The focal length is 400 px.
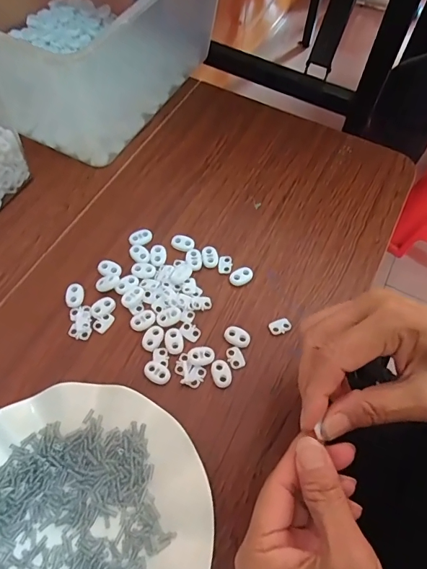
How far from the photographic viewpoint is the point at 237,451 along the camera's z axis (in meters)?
0.307

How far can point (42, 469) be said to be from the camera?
289 mm

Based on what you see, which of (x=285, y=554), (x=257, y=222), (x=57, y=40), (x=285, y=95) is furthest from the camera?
(x=285, y=95)

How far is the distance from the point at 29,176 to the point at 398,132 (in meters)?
0.614

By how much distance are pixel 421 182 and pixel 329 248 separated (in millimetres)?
682

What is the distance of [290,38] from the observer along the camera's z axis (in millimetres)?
1405

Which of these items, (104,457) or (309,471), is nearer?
(309,471)

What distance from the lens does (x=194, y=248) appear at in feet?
1.282

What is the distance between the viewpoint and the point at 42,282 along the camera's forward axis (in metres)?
0.372

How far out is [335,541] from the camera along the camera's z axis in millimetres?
190

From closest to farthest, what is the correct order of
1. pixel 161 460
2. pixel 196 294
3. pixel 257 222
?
1. pixel 161 460
2. pixel 196 294
3. pixel 257 222

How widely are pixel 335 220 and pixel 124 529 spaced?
330 mm

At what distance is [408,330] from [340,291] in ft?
0.539

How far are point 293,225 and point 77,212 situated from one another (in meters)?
0.222

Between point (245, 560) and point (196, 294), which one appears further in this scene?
point (196, 294)

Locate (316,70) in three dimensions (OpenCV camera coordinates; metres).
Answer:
(0.140, -0.291, 0.551)

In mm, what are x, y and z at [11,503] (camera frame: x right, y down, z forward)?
(-139, 151, 279)

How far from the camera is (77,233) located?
1.311 ft

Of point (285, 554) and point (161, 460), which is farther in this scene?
point (161, 460)

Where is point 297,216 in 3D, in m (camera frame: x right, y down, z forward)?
(0.087, -0.071, 0.421)

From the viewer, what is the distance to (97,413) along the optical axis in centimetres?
30.6

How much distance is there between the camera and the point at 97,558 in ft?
0.884

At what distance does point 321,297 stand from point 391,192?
0.505ft
